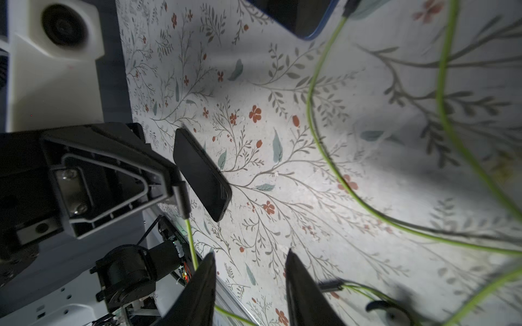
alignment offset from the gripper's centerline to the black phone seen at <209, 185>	Left 6.5 centimeters; down 6.1 centimeters
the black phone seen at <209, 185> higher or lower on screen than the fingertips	Higher
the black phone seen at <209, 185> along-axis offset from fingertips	15.9 centimeters
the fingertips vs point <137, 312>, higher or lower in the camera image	Higher
